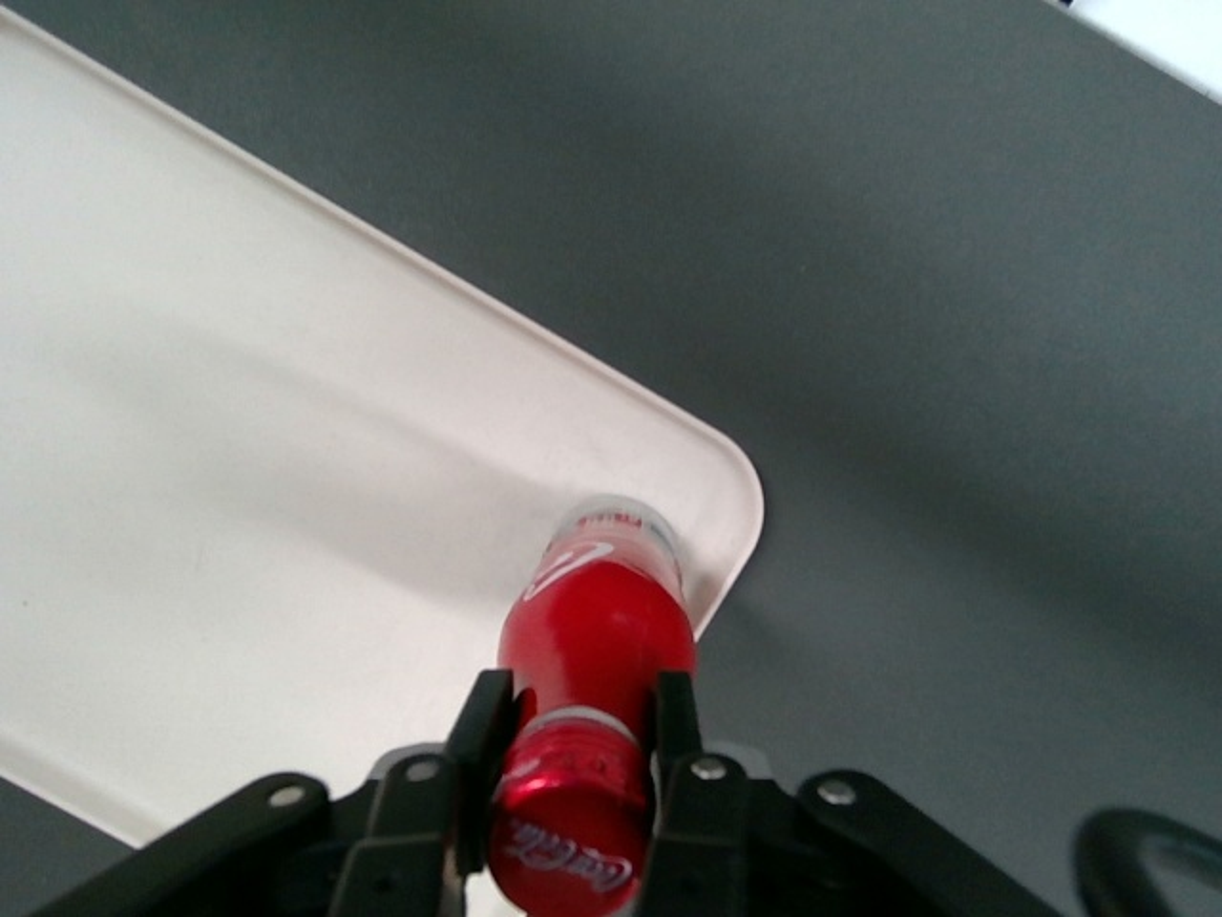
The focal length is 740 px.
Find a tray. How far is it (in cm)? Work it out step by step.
Location: (294, 459)
Opposite edges: (65, 807), (397, 244)
Span in the image = sqrt((397 - 65)^2 + (807 - 244)^2) = 654 px
Actual span: about 27.4 cm
Distance from the camera = focal length * actual span / span in the image = 740 * 27.4 / 654 = 31.0 cm
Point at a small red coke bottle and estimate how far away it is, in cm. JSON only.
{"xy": [596, 625], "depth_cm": 16.1}
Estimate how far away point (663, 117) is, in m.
0.284
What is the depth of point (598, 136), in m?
0.285
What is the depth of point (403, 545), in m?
0.298
